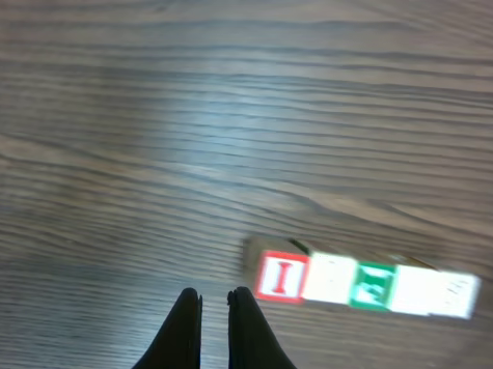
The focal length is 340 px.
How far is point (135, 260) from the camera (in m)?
0.212
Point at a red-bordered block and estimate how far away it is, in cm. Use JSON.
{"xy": [284, 265], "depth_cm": 19.7}
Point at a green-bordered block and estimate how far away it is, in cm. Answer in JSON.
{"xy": [377, 275], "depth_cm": 20.8}
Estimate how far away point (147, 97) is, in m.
0.201
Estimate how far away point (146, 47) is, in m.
0.197
